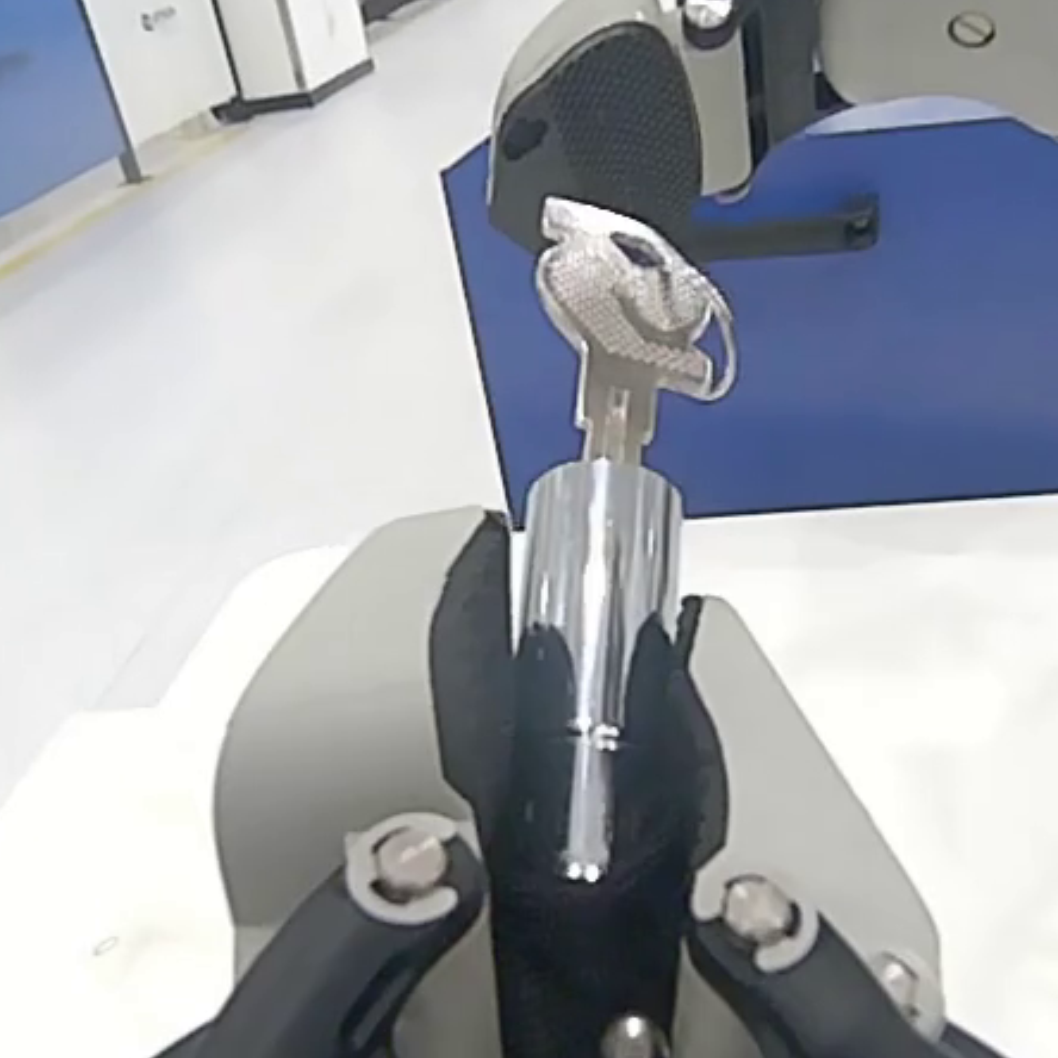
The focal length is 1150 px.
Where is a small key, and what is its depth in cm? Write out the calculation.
Location: (637, 310)
Edge pixels: (566, 337), (719, 295)
Apparent size = √((719 - 566)² + (337 - 295)²) = 159 px
Physical size ≈ 2.1 cm
Depth = focal length × physical size / apparent size = 1150 × 2.1 / 159 = 15.2 cm
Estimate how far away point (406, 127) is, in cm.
525.8
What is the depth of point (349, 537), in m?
2.070
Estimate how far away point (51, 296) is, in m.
3.765
